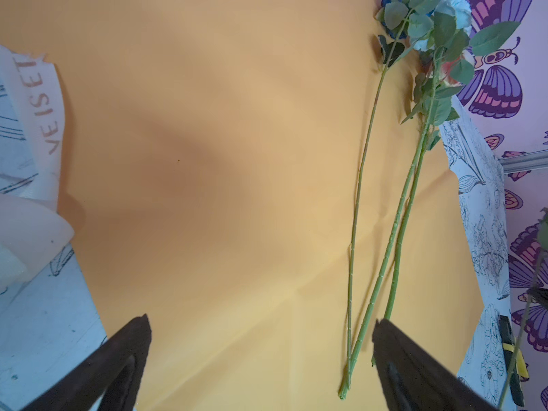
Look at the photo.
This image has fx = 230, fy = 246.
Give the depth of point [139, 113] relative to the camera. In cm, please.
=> 14.9
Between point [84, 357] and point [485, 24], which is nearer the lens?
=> point [84, 357]
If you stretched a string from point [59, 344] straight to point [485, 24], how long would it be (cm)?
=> 70.1
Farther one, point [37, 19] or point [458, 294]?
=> point [458, 294]
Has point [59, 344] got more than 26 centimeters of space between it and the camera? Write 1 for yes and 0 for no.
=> 0
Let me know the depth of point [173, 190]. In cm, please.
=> 15.8
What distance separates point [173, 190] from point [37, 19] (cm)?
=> 11.7
